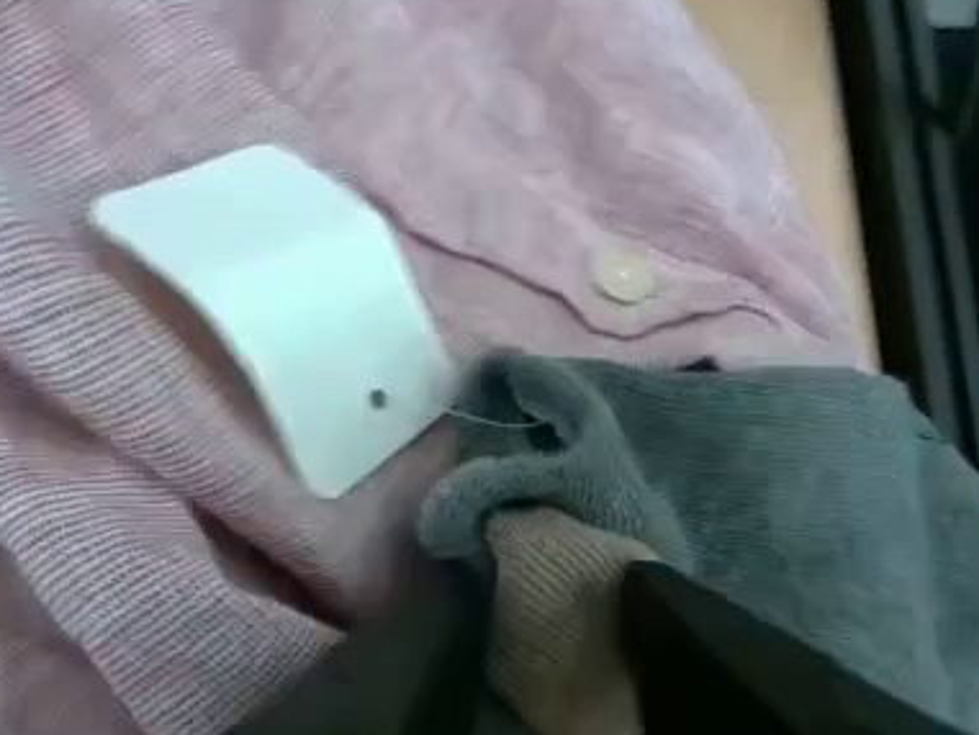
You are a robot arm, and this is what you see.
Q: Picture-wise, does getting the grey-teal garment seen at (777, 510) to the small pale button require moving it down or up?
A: Up
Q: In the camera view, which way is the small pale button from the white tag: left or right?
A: Right
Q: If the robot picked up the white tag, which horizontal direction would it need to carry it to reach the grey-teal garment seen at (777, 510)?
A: Right
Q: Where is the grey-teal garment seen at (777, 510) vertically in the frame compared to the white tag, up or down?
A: Down
